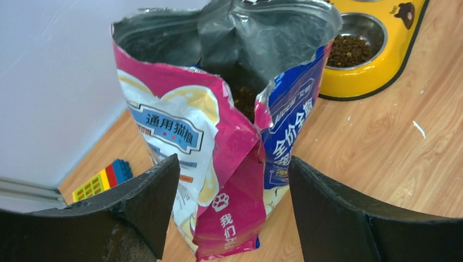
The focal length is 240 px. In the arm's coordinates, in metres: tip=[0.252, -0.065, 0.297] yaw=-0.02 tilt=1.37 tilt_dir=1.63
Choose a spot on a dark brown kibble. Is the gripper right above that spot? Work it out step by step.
Dark brown kibble: pixel (351, 50)
Where the gripper would land: (297, 216)
Gap right in the picture ≈ 0.139 m
Gap up in the picture ≈ 0.296 m
Picture right, in the arm's axes = (cos(yaw), sin(yaw)) = (cos(-0.02), sin(-0.02)) = (1.000, -0.020)
Picture up, in the arm's axes = (-sin(yaw), cos(yaw)) = (0.020, 1.000)
Move = gap right × picture right + gap up × picture up = 0.139 × (1.000, -0.020) + 0.296 × (0.020, 1.000) = (0.145, 0.293) m
Goal = tip + move = (0.252, -0.065) + (0.145, 0.293) = (0.397, 0.228) m
Distance to move = √(0.145² + 0.293²) = 0.327 m
Lined up (within 0.02 m)? 0.327 ≥ 0.02, so no
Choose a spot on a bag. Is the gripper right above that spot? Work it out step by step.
Bag: pixel (198, 57)
Where the gripper would land: (297, 216)
Gap right in the picture ≈ -0.066 m
Gap up in the picture ≈ 0.156 m
Picture right, in the arm's axes = (cos(yaw), sin(yaw)) = (cos(-0.02), sin(-0.02)) = (1.000, -0.020)
Picture up, in the arm's axes = (-sin(yaw), cos(yaw)) = (0.020, 1.000)
Move = gap right × picture right + gap up × picture up = -0.066 × (1.000, -0.020) + 0.156 × (0.020, 1.000) = (-0.063, 0.157) m
Goal = tip + move = (0.252, -0.065) + (-0.063, 0.157) = (0.189, 0.092) m
Distance to move = √((-0.063)² + 0.157²) = 0.169 m
Lined up (within 0.02 m)? 0.169 ≥ 0.02, so no
